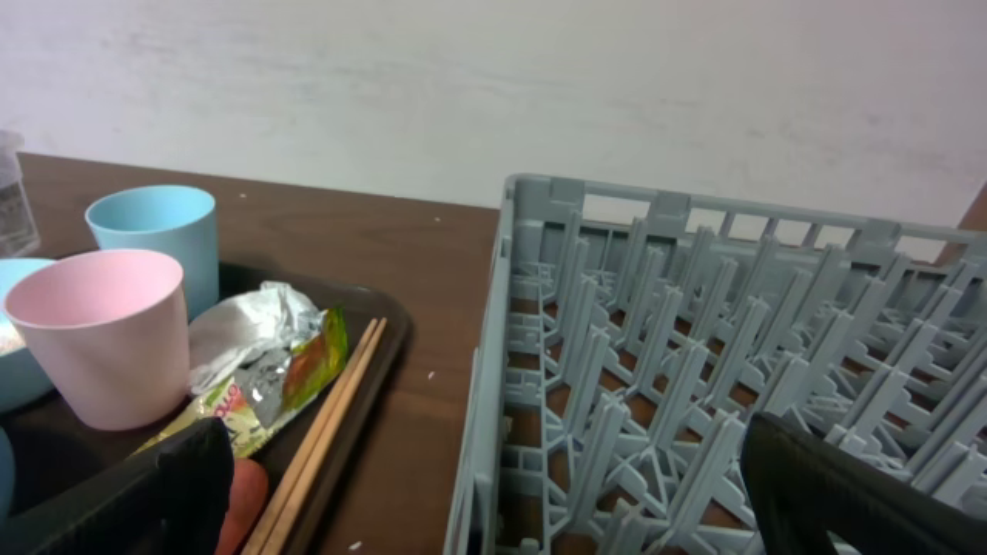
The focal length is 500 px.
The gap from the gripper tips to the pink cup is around 30.0 centimetres.
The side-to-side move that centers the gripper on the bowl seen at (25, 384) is 25.6 centimetres to the left.
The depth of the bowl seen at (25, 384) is 27.3 centimetres.
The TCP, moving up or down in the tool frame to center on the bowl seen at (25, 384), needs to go 9.7 centimetres down.
